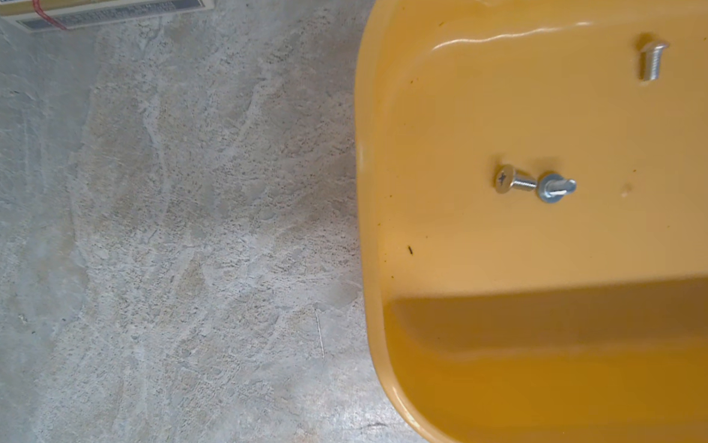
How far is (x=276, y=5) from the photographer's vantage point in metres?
0.19

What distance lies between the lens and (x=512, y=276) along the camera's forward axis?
19.4 centimetres

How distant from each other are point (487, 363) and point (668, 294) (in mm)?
85

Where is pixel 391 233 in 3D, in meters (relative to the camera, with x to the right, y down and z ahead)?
(0.016, 0.007, 0.190)

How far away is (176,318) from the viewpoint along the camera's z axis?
18.8cm

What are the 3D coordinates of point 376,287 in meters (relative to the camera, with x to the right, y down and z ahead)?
(0.007, 0.020, 0.128)

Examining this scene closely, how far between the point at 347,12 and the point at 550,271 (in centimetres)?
14.0

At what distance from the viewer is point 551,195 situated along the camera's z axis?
7.46 inches

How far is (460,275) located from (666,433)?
0.09m

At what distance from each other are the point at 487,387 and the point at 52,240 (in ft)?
0.70

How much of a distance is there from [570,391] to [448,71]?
0.13 meters

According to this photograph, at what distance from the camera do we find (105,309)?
186 mm

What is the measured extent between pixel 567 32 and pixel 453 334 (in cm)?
12.7

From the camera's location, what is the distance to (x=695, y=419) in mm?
150

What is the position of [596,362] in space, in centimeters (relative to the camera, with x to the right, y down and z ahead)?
(10.8, 6.1, 18.9)

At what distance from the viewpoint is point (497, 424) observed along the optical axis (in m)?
0.15

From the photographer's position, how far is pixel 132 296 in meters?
0.19

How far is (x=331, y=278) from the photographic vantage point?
0.19m
